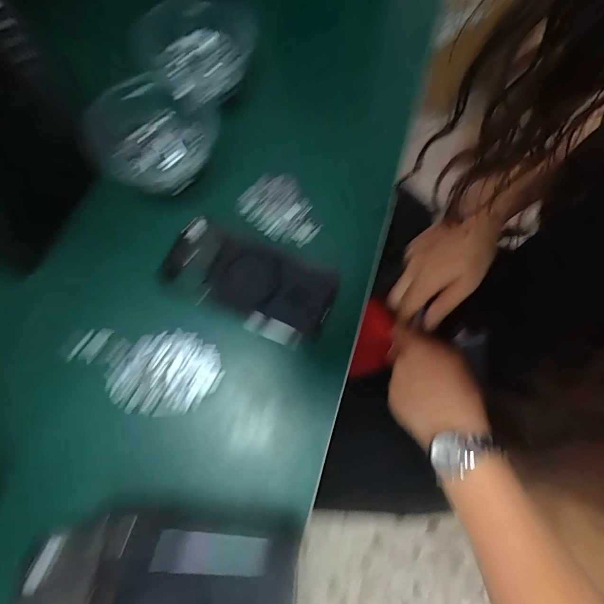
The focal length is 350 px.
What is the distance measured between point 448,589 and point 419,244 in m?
1.023

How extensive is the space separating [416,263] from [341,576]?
93.4cm

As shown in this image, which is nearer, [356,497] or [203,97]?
[203,97]

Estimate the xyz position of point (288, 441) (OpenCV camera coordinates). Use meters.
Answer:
(-0.017, 0.170, 0.430)

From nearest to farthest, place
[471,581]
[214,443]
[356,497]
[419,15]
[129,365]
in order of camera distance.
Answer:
1. [129,365]
2. [214,443]
3. [356,497]
4. [419,15]
5. [471,581]

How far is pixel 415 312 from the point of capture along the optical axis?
37.2 cm

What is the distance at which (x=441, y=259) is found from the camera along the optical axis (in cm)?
33.8

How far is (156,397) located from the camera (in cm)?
29.5

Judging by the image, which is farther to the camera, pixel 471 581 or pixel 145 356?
pixel 471 581

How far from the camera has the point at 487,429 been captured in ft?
0.901

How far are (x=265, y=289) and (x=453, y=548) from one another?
3.384ft

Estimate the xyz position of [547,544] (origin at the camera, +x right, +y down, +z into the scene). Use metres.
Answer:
(0.157, 0.155, 0.225)

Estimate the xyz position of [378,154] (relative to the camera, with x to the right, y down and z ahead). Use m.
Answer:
(0.190, -0.368, 0.877)

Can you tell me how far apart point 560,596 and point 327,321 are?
246mm

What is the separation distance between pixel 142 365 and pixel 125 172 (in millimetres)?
183

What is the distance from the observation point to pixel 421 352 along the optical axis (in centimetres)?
32.3

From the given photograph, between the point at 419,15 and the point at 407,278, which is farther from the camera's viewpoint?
the point at 419,15

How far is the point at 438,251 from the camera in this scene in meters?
0.338

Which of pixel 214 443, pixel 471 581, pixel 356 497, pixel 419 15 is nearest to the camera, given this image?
pixel 214 443

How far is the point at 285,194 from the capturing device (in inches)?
14.10

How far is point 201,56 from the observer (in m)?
0.384

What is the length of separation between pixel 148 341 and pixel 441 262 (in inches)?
11.10

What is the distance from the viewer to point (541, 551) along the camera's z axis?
0.223 meters
